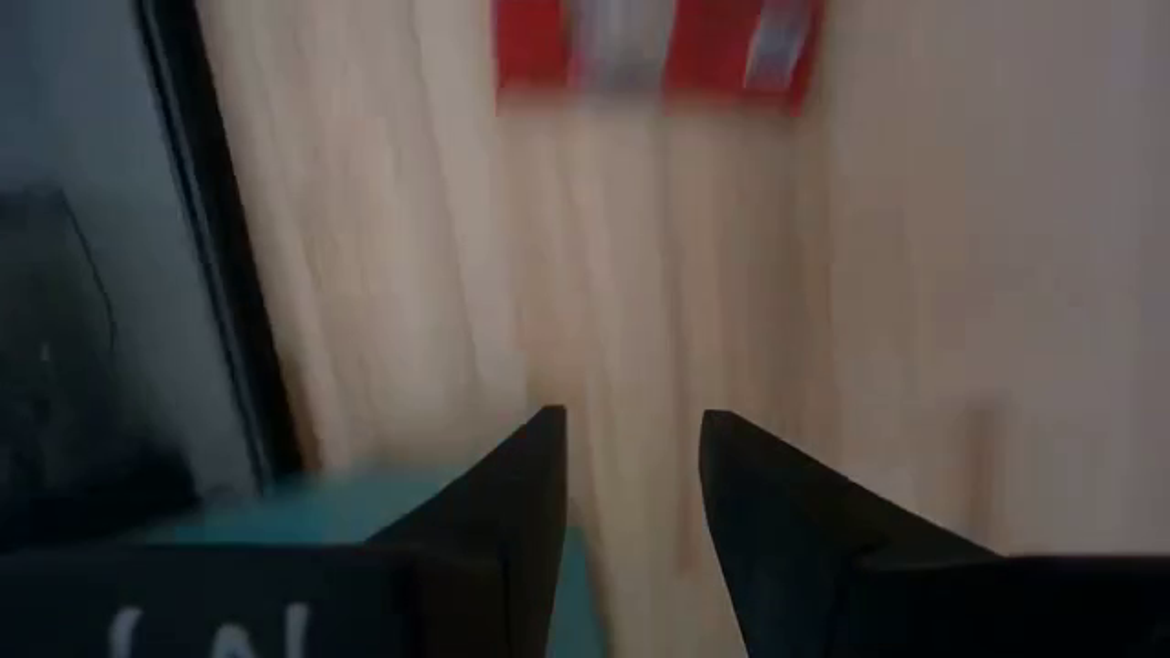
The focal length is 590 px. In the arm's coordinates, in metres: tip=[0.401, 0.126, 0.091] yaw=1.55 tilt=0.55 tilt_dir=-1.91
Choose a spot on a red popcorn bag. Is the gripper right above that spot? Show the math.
Red popcorn bag: pixel (717, 48)
Spot straight below the gripper: (767, 349)
Gap right in the picture ≈ -0.015 m
Gap up in the picture ≈ 0.089 m
Picture right, in the arm's axes = (cos(yaw), sin(yaw)) = (cos(1.55), sin(1.55)) = (0.021, 1.000)
Picture up, in the arm's axes = (-sin(yaw), cos(yaw)) = (-1.000, 0.021)
Move = gap right × picture right + gap up × picture up = -0.015 × (0.021, 1.000) + 0.089 × (-1.000, 0.021) = (-0.089, -0.013) m
Target = tip + move = (0.401, 0.126) + (-0.089, -0.013) = (0.312, 0.113) m
Distance to move = √((-0.089)² + (-0.013)²) = 0.090 m
Lined up (within 0.02 m)? 0.090 ≥ 0.02, so no
